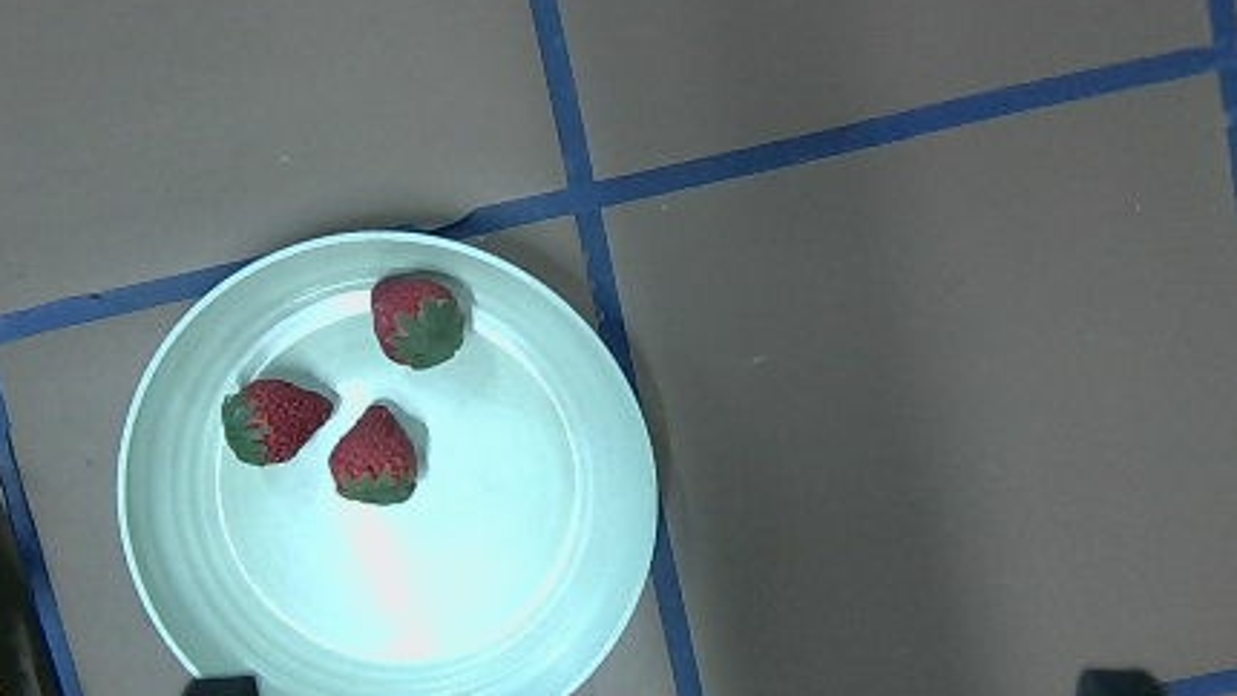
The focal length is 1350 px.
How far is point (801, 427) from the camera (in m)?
0.507
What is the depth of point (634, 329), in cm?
50.3
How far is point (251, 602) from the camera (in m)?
0.512
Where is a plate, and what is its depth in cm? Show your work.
Position in the image: (464, 608)
Edge pixels: (173, 332), (605, 656)
Size in pixels = sqrt((605 - 173)^2 + (656 - 332)^2) = 540 px
Actual size ≈ 19.7 cm
Distance = focal length * actual size / size in pixels = 1350 * 19.7 / 540 = 49.2 cm
